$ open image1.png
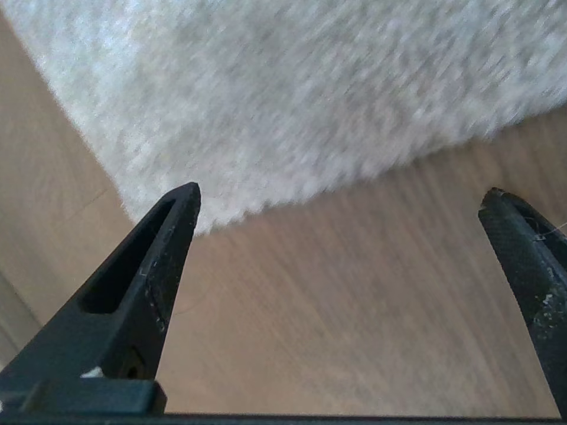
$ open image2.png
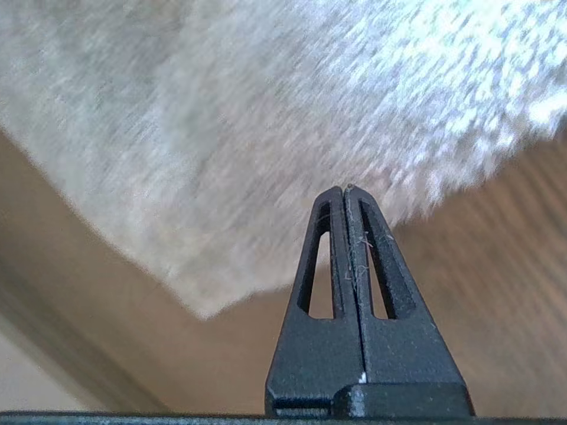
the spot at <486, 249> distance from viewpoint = 15.7cm.
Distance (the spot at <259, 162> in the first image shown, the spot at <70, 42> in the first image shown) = 13.1cm.
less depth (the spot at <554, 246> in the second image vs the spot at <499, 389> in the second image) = The spot at <554, 246> in the second image.
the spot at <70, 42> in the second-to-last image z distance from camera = 20.9cm.
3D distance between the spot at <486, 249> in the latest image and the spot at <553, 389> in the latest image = 8.1cm.
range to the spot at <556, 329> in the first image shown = 7.6cm.
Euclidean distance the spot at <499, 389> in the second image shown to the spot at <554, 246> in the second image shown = 9.2cm.
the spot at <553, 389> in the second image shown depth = 16.9cm.
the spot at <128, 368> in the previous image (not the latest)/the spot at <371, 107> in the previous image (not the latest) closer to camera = The spot at <128, 368> in the previous image (not the latest).
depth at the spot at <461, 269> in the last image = 16.7cm.
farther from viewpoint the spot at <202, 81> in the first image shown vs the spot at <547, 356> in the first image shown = The spot at <202, 81> in the first image shown.
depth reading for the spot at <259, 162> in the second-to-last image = 16.3cm.
